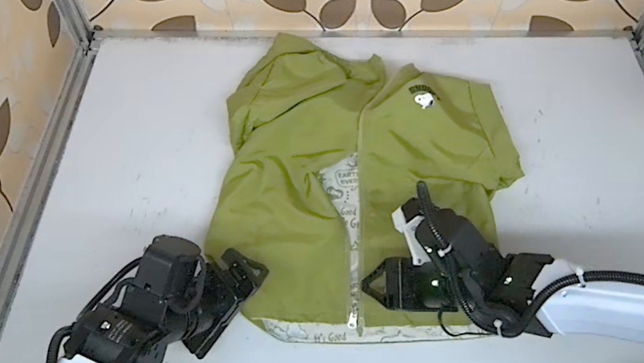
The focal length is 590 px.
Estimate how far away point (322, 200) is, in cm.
96.2
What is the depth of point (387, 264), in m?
0.788
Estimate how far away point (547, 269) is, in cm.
63.1
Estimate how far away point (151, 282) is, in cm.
63.6
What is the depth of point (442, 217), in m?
0.706
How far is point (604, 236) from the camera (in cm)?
96.1
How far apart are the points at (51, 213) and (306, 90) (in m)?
0.477
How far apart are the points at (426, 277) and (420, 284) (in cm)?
1.3
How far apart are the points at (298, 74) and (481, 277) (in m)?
0.537
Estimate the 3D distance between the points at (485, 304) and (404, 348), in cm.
23.5
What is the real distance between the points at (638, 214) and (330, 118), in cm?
53.2
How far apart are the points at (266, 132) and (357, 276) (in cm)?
27.7
